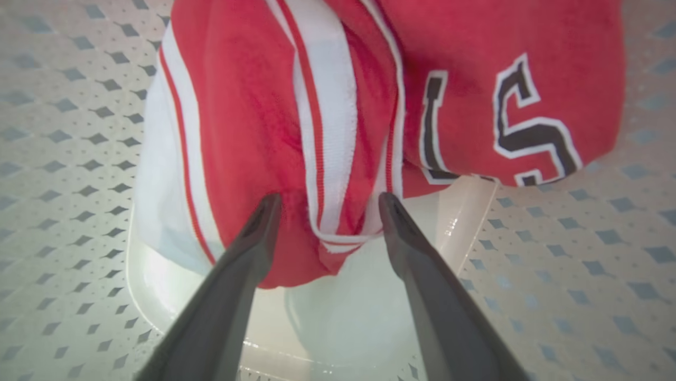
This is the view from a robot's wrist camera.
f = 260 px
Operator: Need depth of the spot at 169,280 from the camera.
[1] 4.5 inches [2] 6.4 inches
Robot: [2]
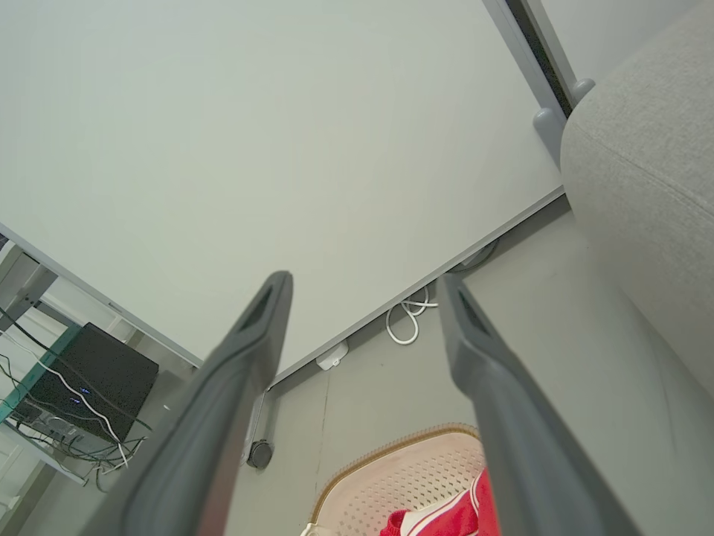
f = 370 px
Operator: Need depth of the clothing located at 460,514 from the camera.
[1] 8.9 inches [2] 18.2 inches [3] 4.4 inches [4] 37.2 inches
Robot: [2]
